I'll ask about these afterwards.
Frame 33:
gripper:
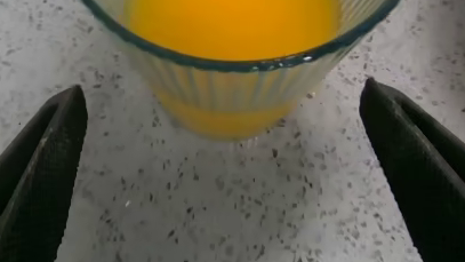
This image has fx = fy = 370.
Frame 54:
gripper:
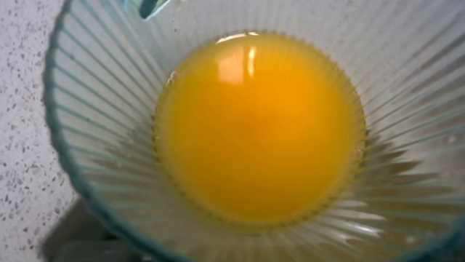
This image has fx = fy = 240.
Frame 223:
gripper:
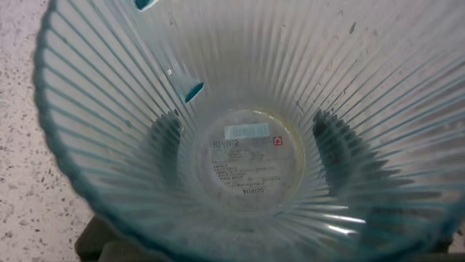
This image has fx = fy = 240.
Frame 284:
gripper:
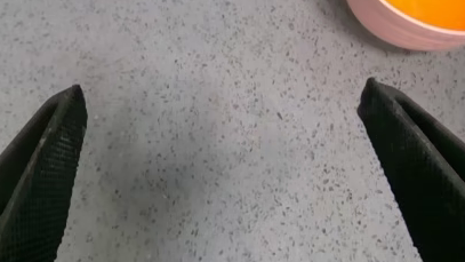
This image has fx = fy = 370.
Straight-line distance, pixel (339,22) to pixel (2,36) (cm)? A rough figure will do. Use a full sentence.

The real-world distance between pixel (339,22) and pixel (2,36) is approximately 32 centimetres.

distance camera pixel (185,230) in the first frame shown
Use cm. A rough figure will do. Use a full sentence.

The camera's distance to pixel (185,230) in the first frame shown comes out to 17 centimetres.

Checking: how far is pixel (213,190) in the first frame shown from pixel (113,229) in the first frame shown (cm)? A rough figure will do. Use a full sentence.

As the crow flies, pixel (213,190) in the first frame shown to pixel (113,229) in the first frame shown is 5 centimetres.

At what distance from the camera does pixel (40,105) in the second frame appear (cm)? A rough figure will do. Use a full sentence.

Pixel (40,105) in the second frame is at a depth of 16 centimetres.

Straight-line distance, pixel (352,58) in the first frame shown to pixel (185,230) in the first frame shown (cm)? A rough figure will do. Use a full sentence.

Going straight from pixel (352,58) in the first frame shown to pixel (185,230) in the first frame shown covers 12 centimetres.

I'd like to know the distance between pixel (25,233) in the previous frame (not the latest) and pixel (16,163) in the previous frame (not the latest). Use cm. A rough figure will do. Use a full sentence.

The vector from pixel (25,233) in the previous frame (not the latest) to pixel (16,163) in the previous frame (not the latest) has a length of 5 centimetres.

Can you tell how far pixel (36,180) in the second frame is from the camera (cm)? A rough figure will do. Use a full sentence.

The range from the camera to pixel (36,180) in the second frame is 15 centimetres.

